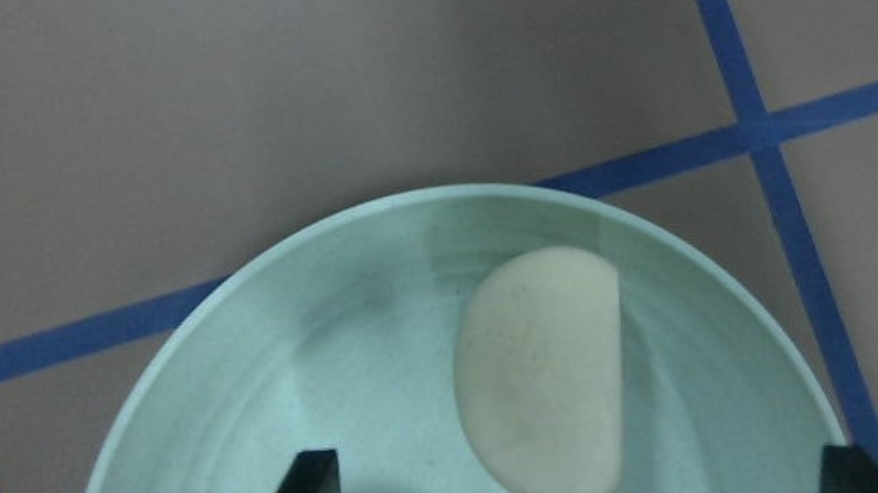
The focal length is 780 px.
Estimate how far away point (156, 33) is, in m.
0.23
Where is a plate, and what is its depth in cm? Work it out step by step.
Pixel: (322, 346)
Edges: (136, 386), (817, 386)
Apparent size = 817 - 136 = 681 px
True size ≈ 17.2 cm
Distance = focal length · true size / apparent size = 780 · 17.2 / 681 = 19.7 cm
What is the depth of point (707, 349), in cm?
22.1
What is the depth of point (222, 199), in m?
0.23
